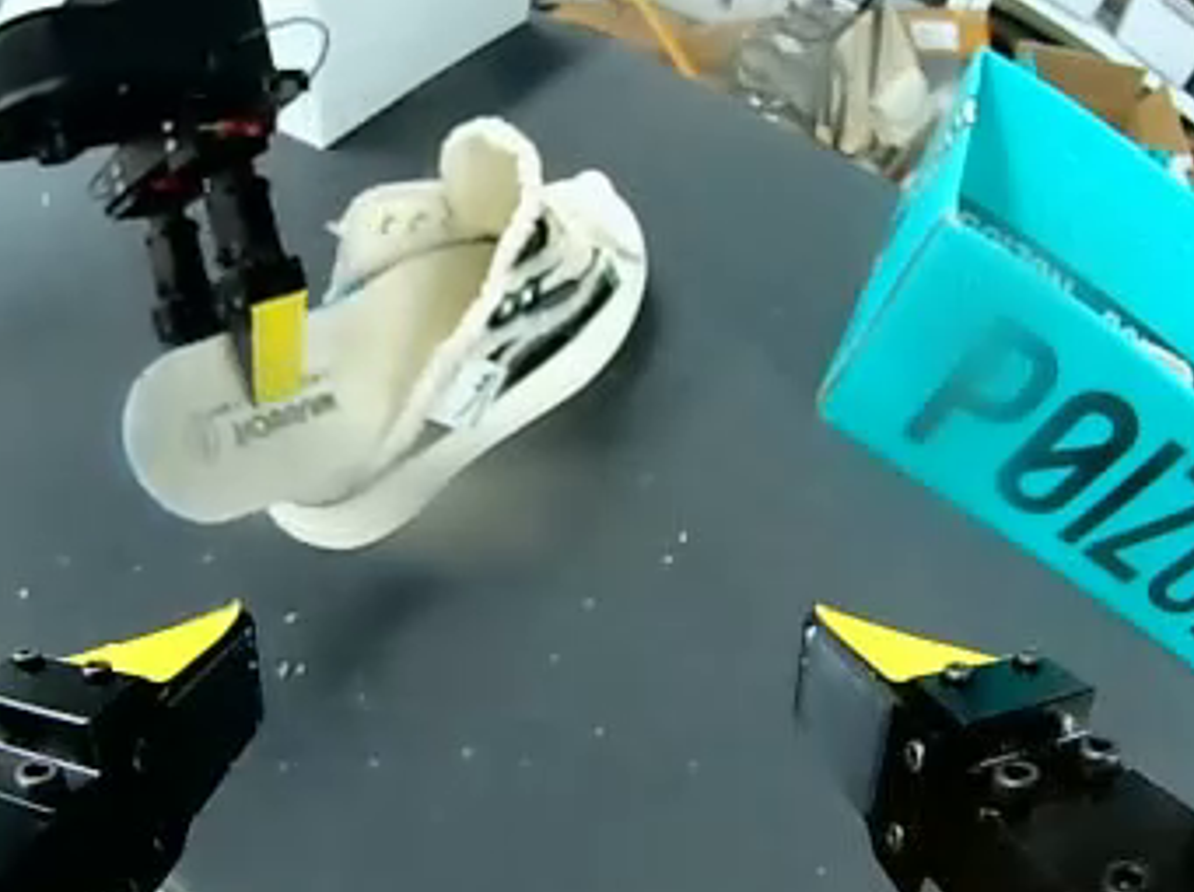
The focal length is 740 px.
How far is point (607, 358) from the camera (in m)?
0.40
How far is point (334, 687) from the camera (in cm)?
28.4
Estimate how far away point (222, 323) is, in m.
0.27
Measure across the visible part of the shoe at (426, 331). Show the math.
True size ≈ 12.6 cm
Edge pixels: (343, 222), (507, 436)
Size in pixels = √((507 − 343)² + (436 − 222)²) = 270 px
